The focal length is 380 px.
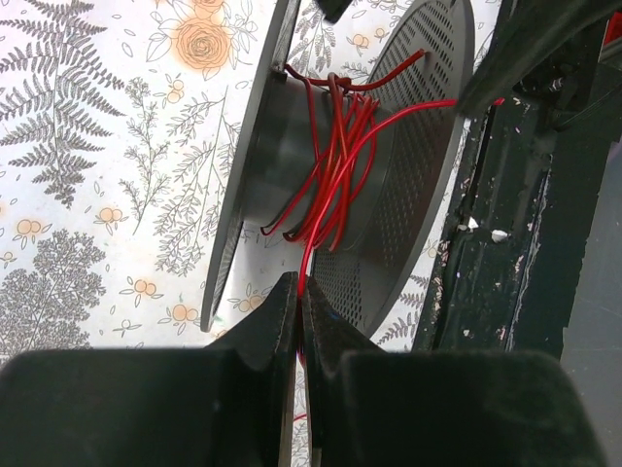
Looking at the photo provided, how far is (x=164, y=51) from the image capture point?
297 mm

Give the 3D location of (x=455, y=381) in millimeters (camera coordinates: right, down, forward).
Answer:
(13, 12, 32)

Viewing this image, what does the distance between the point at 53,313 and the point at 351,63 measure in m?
0.309

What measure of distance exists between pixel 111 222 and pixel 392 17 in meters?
0.285

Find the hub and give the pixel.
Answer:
(276,151)

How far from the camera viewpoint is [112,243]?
294 millimetres

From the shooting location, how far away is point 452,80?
12.7 cm

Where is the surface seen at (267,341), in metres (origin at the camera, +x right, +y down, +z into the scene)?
(-0.008, 0.022, 0.082)

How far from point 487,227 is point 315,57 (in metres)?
0.210

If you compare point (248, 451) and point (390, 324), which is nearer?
point (248, 451)

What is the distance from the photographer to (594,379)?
355 millimetres

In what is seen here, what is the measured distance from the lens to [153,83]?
29.6 centimetres

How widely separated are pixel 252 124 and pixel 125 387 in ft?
0.305

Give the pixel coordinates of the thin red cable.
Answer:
(329, 166)

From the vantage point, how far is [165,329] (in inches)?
11.82

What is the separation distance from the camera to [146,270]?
29.8 cm

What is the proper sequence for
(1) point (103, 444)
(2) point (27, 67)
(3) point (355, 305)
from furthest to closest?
1. (2) point (27, 67)
2. (3) point (355, 305)
3. (1) point (103, 444)

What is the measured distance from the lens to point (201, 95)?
30.1 cm

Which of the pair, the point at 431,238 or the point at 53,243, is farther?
the point at 431,238
